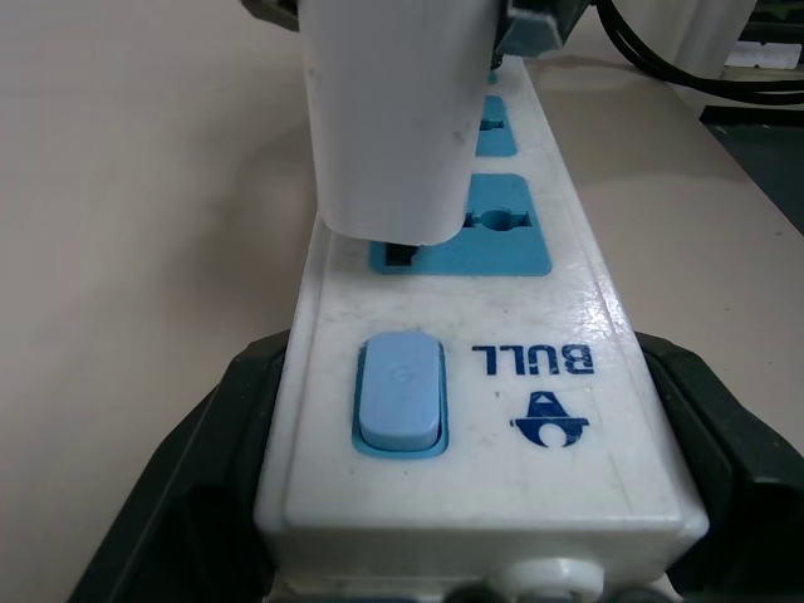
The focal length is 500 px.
Would a 1.1 inches slot accommodate the blue switch at [400, 405] widthwise?
a: Yes
b: No
Answer: a: Yes
